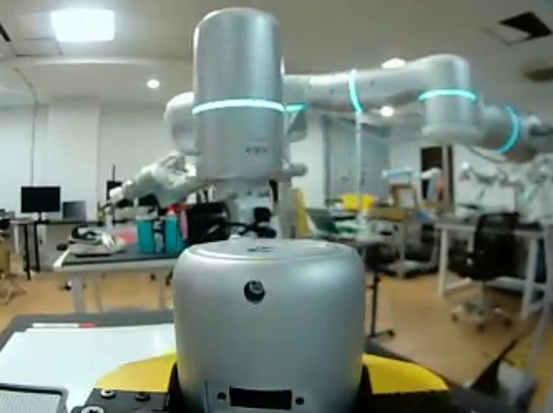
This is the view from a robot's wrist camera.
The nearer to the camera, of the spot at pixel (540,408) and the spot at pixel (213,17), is the spot at pixel (213,17).
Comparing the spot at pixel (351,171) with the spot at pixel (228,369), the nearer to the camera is the spot at pixel (228,369).
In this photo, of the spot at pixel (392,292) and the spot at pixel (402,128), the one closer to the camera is the spot at pixel (392,292).
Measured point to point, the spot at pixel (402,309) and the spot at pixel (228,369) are 10.3 ft apart.
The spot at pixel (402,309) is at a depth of 9.4 ft.
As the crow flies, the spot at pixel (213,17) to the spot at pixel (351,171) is 16.1 ft.
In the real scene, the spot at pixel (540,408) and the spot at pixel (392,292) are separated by 7.7 ft, point to point.
